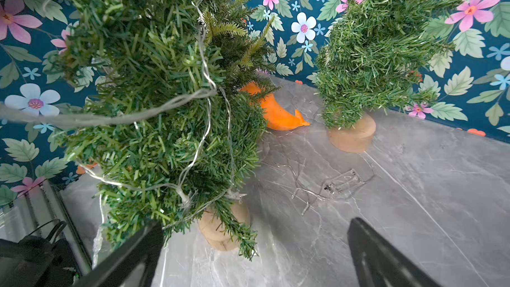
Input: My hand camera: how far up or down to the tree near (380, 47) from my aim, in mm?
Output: 55 up
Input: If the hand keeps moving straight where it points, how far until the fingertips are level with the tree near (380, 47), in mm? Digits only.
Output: 237
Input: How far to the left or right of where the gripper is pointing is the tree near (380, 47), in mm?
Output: 191 right
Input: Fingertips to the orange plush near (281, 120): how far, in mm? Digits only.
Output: 435
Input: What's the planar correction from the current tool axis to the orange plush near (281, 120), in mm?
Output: 83 right, 141 down
